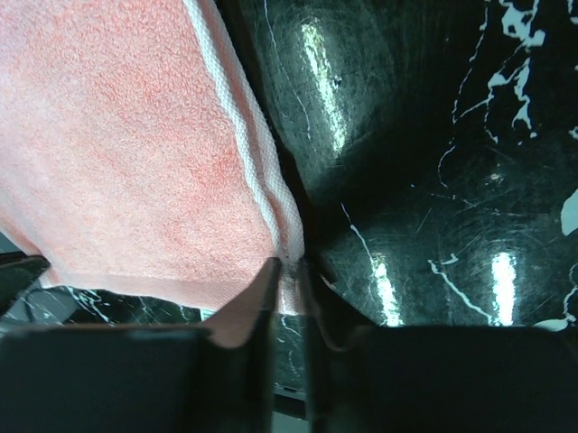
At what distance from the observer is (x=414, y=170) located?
11.3cm

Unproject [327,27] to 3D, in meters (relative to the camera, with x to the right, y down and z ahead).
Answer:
(0.010, -0.054, 0.098)

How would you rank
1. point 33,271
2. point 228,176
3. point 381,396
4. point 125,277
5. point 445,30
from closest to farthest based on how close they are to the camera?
point 381,396, point 445,30, point 228,176, point 125,277, point 33,271

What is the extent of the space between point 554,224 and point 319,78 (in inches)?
3.28

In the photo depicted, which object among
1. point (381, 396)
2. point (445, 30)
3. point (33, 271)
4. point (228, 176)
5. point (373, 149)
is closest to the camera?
point (381, 396)

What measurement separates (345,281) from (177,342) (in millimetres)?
128

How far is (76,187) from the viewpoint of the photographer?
184 mm

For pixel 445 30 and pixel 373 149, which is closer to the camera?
pixel 445 30

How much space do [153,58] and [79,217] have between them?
0.411 feet

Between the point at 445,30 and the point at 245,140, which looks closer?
the point at 445,30

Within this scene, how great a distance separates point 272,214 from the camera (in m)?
0.14

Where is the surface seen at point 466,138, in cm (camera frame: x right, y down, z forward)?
(5.0, -2.4, 10.1)

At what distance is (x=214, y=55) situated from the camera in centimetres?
10.8

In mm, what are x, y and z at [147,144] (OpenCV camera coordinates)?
(-59, -31, 142)

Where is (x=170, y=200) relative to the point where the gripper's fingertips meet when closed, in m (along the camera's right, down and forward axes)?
(-0.053, -0.028, 0.009)

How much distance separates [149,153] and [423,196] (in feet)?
0.35

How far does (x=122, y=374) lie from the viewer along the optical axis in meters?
0.03

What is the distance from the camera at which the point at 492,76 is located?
8.9 centimetres

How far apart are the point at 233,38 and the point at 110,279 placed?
0.19m

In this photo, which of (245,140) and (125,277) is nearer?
(245,140)

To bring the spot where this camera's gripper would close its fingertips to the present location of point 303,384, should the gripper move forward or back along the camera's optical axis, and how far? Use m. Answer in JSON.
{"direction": "forward", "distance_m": 0.085}

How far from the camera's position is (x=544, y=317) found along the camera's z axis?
0.411ft

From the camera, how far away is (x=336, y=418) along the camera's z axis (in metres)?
0.06

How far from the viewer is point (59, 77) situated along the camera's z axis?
0.14m

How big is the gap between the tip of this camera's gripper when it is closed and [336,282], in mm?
26

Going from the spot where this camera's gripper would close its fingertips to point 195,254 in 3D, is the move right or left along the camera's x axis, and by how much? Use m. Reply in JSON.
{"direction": "left", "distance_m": 0.046}

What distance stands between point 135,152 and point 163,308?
0.470 ft
